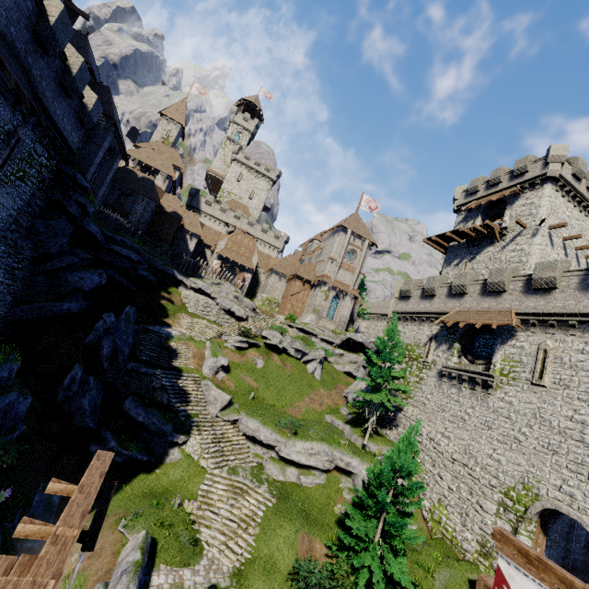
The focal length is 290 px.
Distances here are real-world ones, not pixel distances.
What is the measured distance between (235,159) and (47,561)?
71.0 meters

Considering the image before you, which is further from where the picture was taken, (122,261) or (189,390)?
(122,261)

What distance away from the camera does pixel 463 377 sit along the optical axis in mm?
21172

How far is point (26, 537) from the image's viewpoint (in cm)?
325

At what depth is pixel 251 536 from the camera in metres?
14.9

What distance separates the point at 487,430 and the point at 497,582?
45.3 feet

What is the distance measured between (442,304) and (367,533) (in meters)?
18.4

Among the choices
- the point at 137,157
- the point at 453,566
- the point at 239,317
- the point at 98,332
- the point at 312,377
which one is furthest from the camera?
the point at 137,157

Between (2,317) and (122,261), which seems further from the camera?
(122,261)

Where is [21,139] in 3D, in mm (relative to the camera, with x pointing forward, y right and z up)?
(15070, -13964, 7935)

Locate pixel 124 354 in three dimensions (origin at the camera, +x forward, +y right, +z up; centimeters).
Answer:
(2144, -1236, -439)

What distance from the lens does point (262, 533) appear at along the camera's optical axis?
1495cm

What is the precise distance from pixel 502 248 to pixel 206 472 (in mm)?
32129

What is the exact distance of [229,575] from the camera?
1305 cm

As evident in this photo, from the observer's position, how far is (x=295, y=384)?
96.7 feet

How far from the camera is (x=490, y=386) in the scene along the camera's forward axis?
1942cm

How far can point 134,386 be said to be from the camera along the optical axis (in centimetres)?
2083

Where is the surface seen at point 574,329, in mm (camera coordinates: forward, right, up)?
(16766, 15954, -1965)

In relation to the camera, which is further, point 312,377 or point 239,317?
point 239,317

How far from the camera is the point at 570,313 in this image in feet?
55.6

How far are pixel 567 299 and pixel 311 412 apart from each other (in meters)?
20.4

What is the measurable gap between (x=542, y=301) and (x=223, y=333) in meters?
25.8

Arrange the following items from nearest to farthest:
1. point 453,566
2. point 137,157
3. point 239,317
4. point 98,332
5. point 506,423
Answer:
point 453,566
point 506,423
point 98,332
point 239,317
point 137,157
